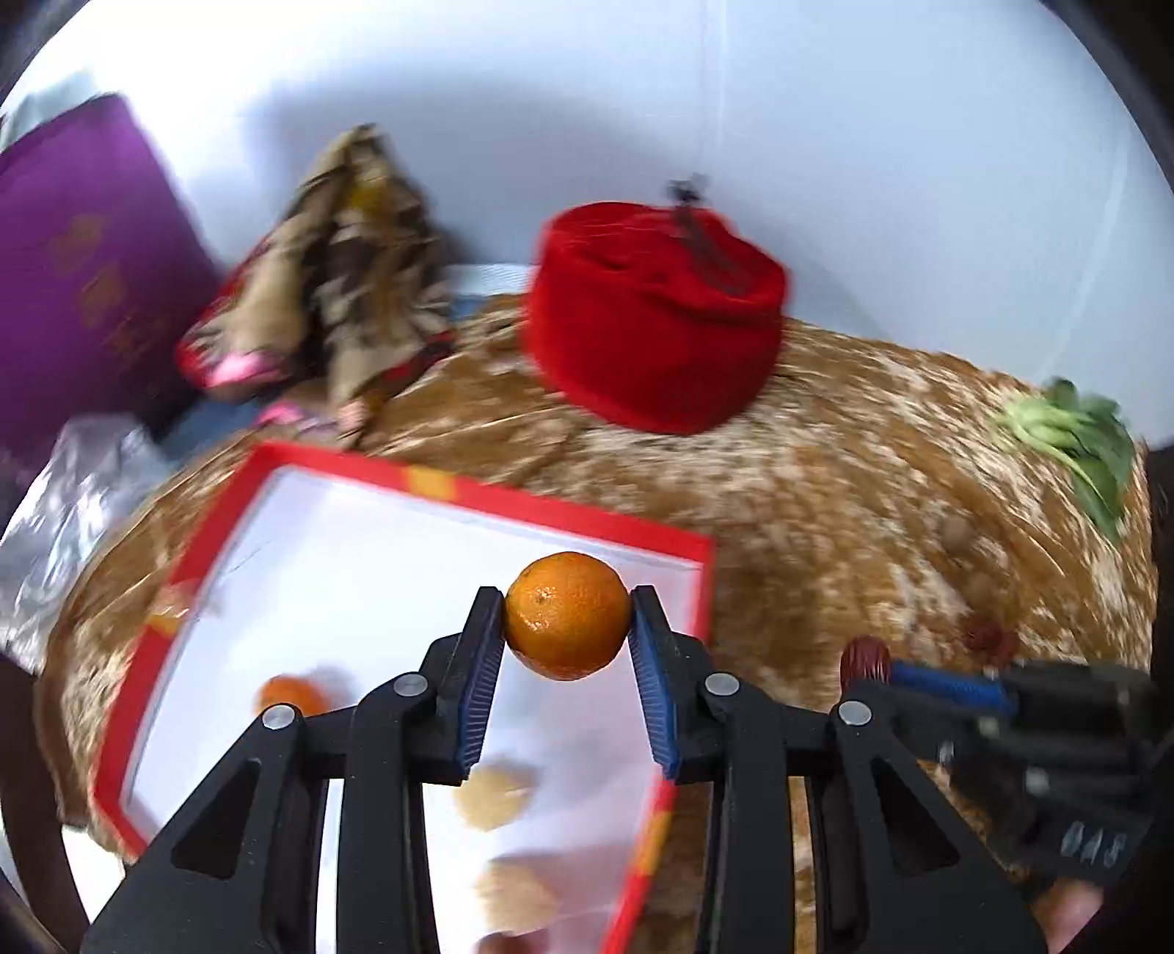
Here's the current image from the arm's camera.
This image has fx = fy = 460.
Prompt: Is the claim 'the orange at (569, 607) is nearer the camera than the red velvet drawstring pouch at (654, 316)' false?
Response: no

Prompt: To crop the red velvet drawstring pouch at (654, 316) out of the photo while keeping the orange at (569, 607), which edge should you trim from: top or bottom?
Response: top

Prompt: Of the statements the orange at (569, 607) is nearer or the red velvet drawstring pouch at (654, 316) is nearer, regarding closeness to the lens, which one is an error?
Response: the red velvet drawstring pouch is nearer

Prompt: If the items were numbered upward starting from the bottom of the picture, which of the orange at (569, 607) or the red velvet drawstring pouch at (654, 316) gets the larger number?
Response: the red velvet drawstring pouch

